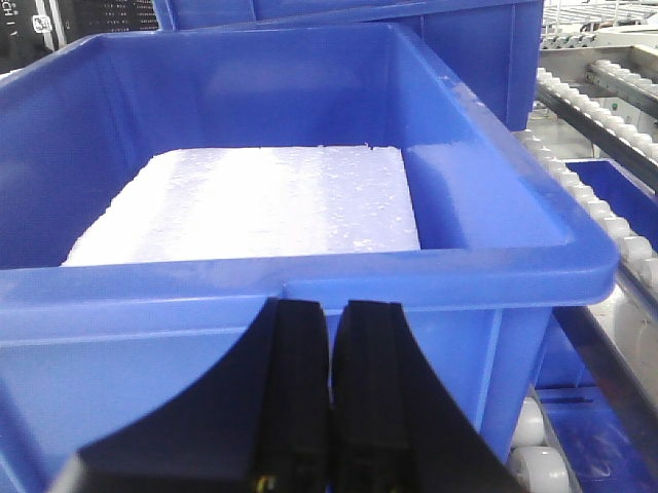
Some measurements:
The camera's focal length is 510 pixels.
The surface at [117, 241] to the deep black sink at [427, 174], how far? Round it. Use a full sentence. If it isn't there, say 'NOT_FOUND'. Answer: NOT_FOUND
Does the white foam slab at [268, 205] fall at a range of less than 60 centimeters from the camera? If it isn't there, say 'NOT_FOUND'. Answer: yes
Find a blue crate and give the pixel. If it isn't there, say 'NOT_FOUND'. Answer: [309, 278]
